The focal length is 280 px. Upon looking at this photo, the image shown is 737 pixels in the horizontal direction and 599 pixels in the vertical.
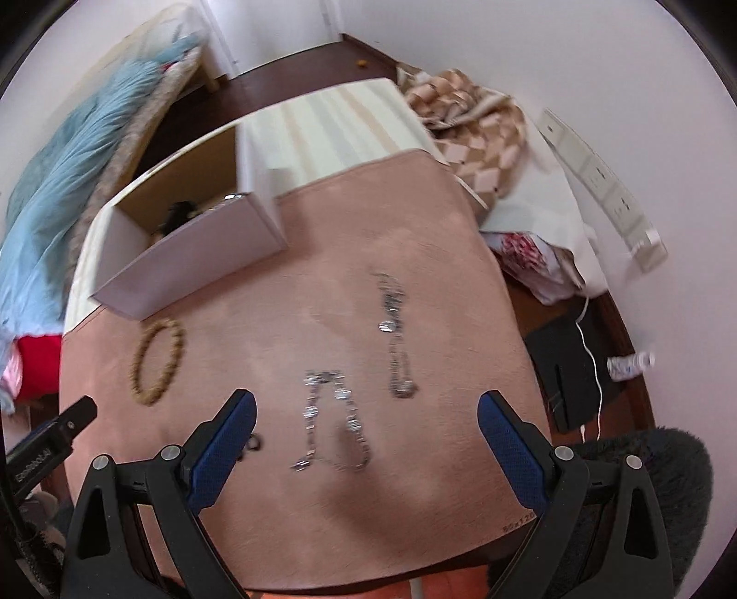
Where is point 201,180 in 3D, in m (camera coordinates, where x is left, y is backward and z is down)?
(0.169, -0.234, -0.137)

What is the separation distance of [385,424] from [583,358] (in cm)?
61.7

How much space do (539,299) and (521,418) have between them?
539 mm

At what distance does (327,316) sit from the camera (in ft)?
0.642

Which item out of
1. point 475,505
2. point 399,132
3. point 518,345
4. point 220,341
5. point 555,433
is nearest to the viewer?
point 475,505

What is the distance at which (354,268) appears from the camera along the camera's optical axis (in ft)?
0.674

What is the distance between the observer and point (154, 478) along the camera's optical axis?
0.049 m

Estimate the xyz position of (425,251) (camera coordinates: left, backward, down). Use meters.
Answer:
(-0.044, -0.203, -0.046)

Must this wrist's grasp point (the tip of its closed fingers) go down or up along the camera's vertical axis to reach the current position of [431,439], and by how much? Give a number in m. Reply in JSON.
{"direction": "down", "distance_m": 0.041}

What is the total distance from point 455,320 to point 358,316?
0.066 m

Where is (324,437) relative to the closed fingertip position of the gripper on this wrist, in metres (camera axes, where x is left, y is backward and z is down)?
(0.028, -0.039, 0.043)

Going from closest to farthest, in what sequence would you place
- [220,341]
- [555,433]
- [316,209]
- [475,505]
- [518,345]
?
[475,505] < [518,345] < [220,341] < [316,209] < [555,433]

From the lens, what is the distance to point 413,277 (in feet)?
0.647

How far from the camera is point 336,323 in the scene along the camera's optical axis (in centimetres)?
19.3

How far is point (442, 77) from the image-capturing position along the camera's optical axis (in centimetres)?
52.8

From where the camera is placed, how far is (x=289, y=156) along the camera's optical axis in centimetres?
26.5

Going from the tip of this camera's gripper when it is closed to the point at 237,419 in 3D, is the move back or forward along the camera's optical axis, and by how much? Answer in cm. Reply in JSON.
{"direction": "back", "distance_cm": 4.1}

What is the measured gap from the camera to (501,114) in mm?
493

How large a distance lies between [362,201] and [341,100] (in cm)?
20.4

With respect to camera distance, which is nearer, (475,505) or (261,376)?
(475,505)

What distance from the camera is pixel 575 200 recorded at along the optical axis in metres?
0.470

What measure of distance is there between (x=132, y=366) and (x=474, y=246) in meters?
0.327

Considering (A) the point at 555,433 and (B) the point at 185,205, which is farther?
(A) the point at 555,433

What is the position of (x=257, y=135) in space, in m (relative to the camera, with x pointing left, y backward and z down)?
(0.140, -0.294, -0.228)

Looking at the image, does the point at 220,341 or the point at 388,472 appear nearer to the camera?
the point at 388,472

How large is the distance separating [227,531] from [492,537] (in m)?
0.189

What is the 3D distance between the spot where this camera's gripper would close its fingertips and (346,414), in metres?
0.052
